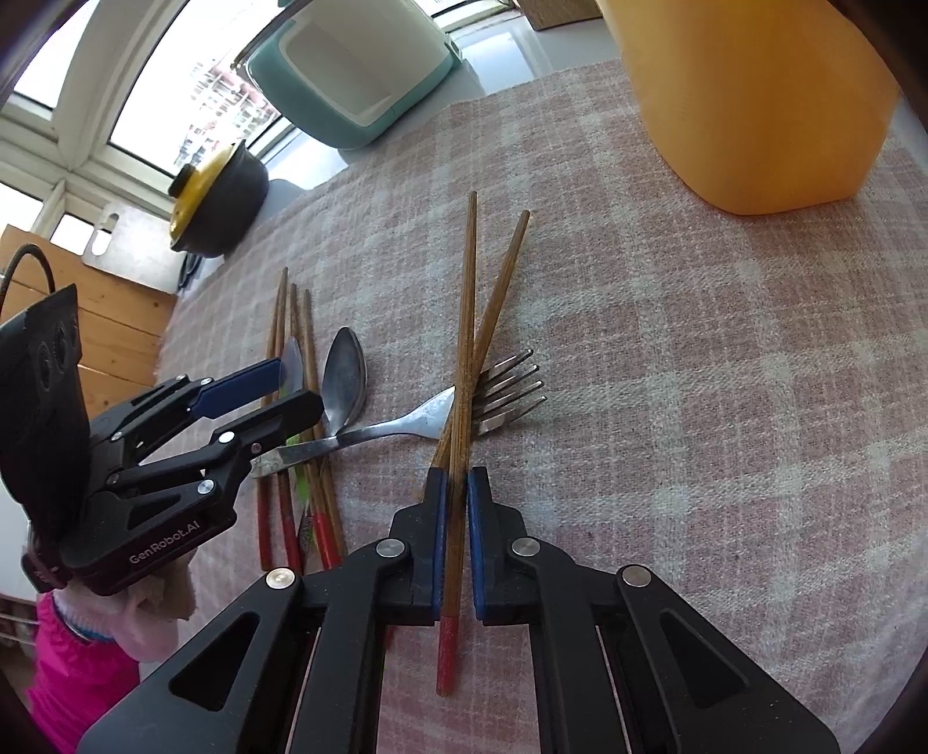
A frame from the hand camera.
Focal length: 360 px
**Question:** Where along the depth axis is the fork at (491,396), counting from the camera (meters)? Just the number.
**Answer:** 0.138

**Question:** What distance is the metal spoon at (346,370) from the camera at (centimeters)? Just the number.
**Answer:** 17.6

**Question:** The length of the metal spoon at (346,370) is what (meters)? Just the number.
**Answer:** 0.052

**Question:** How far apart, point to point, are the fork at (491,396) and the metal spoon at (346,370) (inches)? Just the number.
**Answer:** 3.1

